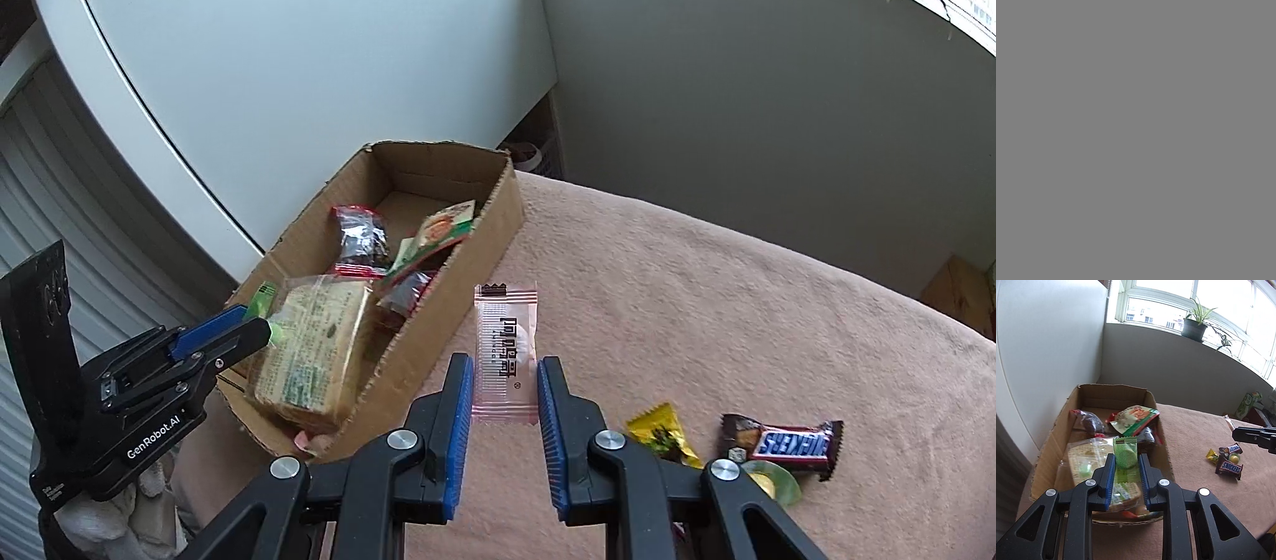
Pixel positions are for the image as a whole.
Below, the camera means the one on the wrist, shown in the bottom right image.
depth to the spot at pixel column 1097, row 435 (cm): 21.2
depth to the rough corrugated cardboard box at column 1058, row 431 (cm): 18.8
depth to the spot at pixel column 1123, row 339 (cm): 60.7
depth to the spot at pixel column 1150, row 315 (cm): 106.9
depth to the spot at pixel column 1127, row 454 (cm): 12.1
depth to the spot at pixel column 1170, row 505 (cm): 5.7
